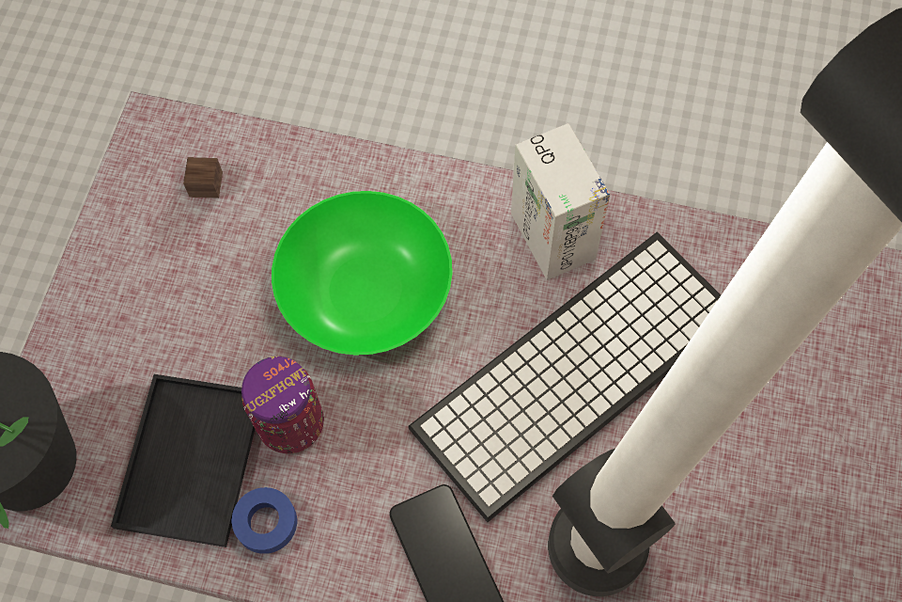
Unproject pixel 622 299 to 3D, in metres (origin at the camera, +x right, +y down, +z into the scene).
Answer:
(0.187, -0.002, 1.298)

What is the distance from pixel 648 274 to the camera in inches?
51.68

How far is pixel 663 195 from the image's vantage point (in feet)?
6.771

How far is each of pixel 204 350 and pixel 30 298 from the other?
831 millimetres

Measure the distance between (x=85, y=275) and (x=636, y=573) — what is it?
27.00 inches

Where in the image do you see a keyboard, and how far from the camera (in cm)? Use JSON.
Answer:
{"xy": [567, 376], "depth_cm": 126.6}

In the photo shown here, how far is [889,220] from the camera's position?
615 mm

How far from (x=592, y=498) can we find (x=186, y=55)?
1461 mm

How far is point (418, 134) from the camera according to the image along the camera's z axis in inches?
83.54

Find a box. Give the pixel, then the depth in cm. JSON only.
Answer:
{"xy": [558, 200], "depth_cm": 119.5}

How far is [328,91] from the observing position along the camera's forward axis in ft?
7.090

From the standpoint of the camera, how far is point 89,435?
1.263m

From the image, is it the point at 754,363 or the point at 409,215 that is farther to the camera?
the point at 409,215

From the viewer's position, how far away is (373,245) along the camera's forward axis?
1.342 metres

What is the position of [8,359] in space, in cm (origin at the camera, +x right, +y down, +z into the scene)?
(-43.0, 5.7, 115.6)

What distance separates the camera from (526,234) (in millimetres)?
1331

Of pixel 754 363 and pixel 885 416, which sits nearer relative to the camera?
pixel 754 363

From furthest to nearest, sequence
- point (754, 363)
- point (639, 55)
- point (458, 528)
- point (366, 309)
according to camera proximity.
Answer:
point (639, 55), point (366, 309), point (458, 528), point (754, 363)

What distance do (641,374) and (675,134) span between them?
0.950m
